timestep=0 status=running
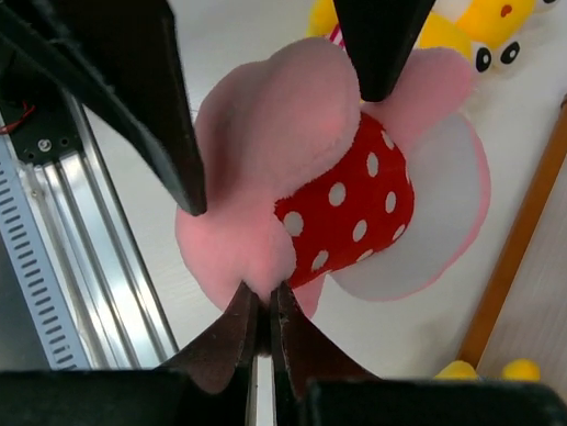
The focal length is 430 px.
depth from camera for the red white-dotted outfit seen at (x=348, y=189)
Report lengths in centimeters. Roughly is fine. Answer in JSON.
{"estimate_cm": 15}

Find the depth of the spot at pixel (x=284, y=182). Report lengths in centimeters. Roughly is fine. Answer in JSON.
{"estimate_cm": 13}

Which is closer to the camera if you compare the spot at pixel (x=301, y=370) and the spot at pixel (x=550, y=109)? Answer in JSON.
{"estimate": "spot at pixel (x=301, y=370)"}

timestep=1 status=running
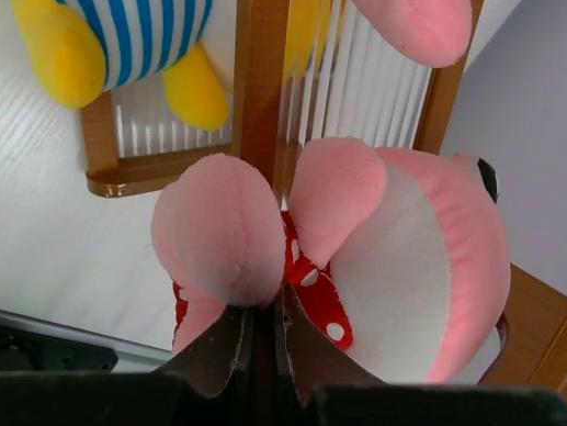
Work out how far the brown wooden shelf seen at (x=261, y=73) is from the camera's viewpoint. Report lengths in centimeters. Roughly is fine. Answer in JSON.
{"estimate_cm": 18}

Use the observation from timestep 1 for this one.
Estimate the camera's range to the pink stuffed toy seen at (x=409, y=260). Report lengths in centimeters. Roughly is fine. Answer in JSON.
{"estimate_cm": 14}

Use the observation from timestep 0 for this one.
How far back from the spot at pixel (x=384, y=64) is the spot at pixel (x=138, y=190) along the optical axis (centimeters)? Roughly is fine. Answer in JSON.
{"estimate_cm": 31}

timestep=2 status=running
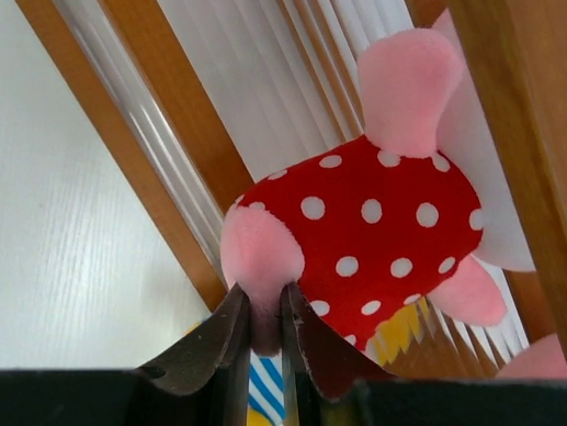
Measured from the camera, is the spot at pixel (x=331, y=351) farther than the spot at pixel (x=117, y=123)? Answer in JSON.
{"estimate": false}

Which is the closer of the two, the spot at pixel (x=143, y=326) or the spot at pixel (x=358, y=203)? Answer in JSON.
{"estimate": "spot at pixel (x=358, y=203)"}

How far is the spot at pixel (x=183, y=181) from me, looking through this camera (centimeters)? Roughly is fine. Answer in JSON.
{"estimate_cm": 34}

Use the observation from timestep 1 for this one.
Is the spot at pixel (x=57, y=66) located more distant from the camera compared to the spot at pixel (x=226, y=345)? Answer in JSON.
{"estimate": true}

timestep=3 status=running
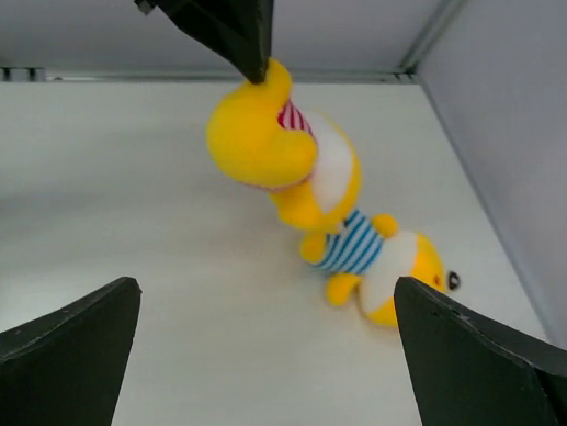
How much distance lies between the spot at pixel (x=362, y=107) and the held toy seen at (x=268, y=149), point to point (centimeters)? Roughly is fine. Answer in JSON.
{"estimate_cm": 45}

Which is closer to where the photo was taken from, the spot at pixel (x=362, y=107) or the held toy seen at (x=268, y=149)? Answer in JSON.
{"estimate": "held toy seen at (x=268, y=149)"}

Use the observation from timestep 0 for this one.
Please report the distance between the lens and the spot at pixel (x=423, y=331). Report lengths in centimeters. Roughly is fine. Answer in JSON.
{"estimate_cm": 45}

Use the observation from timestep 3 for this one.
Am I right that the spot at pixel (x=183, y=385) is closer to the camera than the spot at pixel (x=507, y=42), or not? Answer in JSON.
{"estimate": true}

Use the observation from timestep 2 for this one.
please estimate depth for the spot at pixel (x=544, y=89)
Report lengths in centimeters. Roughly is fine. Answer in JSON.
{"estimate_cm": 9}

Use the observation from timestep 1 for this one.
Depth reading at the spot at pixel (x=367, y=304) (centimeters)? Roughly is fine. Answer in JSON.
{"estimate_cm": 14}

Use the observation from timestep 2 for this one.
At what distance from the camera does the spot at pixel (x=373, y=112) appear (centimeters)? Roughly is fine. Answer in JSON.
{"estimate_cm": 15}

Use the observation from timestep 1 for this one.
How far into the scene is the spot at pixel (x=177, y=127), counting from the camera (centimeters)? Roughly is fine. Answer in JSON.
{"estimate_cm": 33}

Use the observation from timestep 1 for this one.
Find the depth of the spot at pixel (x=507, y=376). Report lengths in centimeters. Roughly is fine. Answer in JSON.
{"estimate_cm": 19}

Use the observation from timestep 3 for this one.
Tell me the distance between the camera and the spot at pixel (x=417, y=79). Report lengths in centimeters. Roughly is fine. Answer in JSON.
{"estimate_cm": 83}

